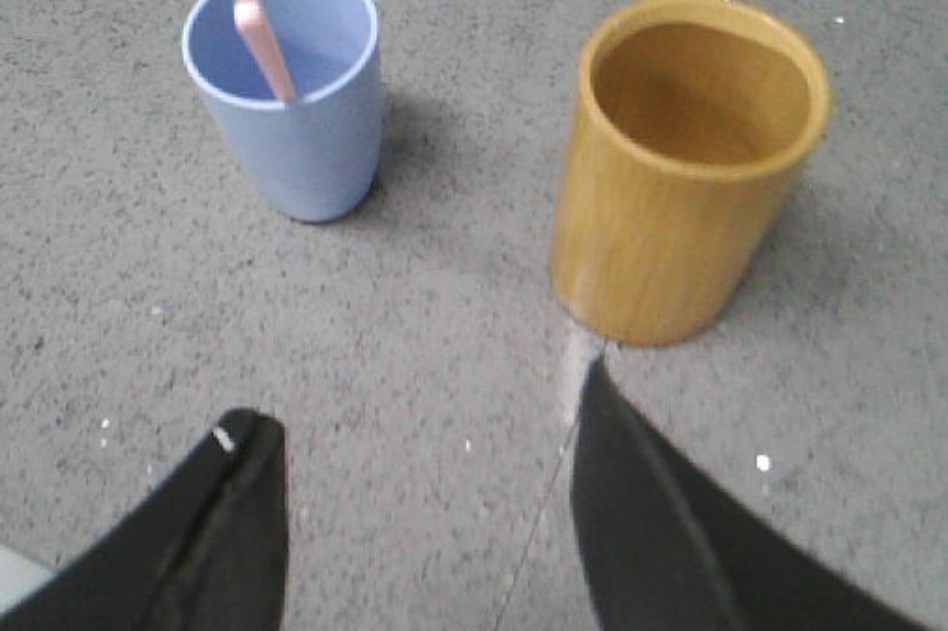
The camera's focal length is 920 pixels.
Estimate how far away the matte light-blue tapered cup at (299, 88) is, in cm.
37.1
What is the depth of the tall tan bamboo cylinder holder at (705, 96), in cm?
37.5
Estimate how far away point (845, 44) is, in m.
0.484
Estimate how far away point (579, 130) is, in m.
0.319
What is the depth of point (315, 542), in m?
0.364
